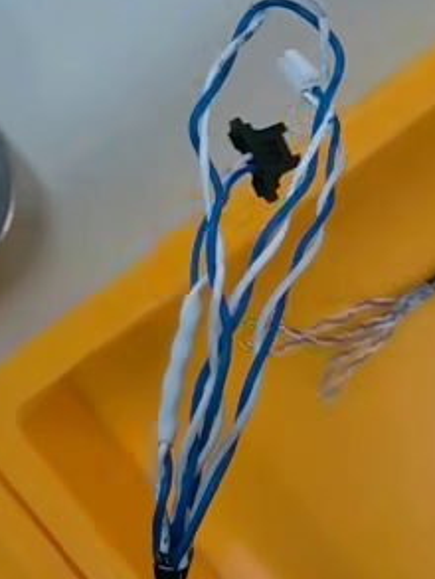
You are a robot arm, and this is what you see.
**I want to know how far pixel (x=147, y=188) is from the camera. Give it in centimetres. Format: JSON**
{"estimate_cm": 32.6}

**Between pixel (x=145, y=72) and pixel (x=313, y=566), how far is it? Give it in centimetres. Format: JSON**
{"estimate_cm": 22.8}

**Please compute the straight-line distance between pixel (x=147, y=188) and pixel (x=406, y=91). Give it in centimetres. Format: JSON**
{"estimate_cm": 11.7}

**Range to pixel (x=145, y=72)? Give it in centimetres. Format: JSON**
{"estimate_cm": 31.6}

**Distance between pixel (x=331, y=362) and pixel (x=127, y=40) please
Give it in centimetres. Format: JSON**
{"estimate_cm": 16.0}

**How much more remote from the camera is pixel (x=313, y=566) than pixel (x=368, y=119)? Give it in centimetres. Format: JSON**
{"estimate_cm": 10.1}

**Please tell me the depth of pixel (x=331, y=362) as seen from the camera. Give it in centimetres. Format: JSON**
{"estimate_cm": 34.0}

